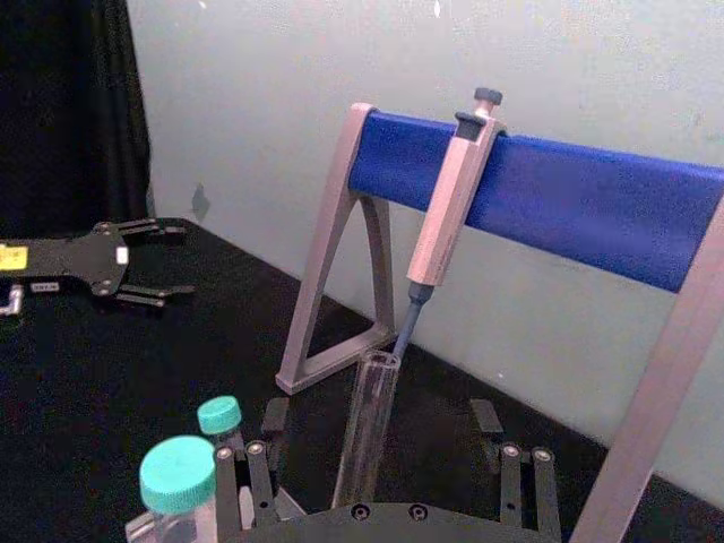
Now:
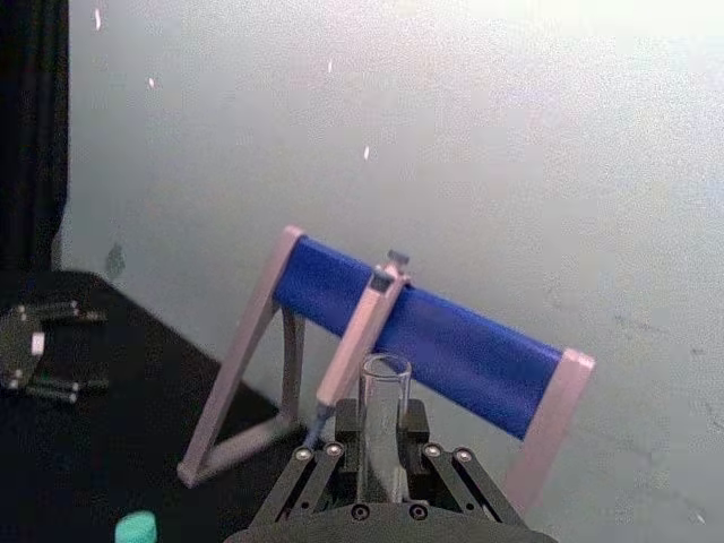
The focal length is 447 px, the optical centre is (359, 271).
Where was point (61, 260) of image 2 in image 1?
[156, 214]
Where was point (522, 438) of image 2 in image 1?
[677, 290]
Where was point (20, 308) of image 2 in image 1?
[104, 225]
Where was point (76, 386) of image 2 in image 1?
[162, 293]
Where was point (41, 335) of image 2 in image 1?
[124, 249]
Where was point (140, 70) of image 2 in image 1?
out of view
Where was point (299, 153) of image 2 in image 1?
[361, 34]
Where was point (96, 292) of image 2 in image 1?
[187, 234]
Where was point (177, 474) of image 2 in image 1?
[274, 381]
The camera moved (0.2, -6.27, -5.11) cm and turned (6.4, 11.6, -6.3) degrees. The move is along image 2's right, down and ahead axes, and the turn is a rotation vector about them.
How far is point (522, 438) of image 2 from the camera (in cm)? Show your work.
Match in image 1: (677, 290)
Lens distortion: small
With the camera's turn undone = (677, 290) rotated by (-6.4, -11.6, 6.3) degrees = (554, 363)
Parallax in y = 363 - 438 = -75 px
Pixels from centre = 363 - 271 = 92 px
Depth = (focal length * move down - pixels from centre * move ahead) / parallax = (447 * (-6.27) - 92 * (-5.11)) / (-75) = (-2802.69 - (-470.12)) / (-75) = -2332.57 / (-75) = 31.1 cm
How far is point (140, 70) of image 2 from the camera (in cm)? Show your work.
Match in image 1: out of view, so can't triangulate
Estimated depth ≈ 72.6 cm
